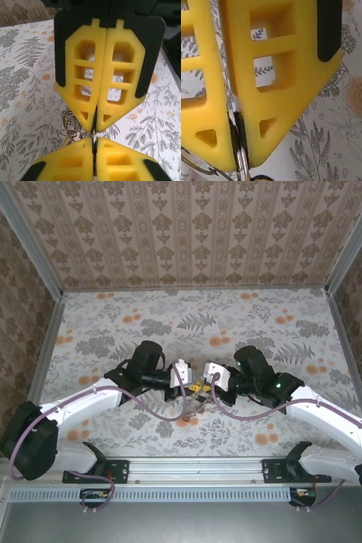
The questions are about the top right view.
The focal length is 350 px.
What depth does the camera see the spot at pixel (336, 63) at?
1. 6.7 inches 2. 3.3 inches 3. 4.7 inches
2
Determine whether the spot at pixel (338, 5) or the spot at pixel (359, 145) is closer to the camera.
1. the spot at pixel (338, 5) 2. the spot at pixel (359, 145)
1
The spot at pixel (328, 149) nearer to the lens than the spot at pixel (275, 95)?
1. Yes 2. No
2
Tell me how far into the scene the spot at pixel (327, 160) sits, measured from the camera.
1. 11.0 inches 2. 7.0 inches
1
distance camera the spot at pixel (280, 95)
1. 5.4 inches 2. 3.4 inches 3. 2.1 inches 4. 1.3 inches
2
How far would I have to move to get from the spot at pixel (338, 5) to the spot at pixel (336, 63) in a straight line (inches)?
0.6 inches
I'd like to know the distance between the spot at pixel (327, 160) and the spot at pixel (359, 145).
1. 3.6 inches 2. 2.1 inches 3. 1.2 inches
3
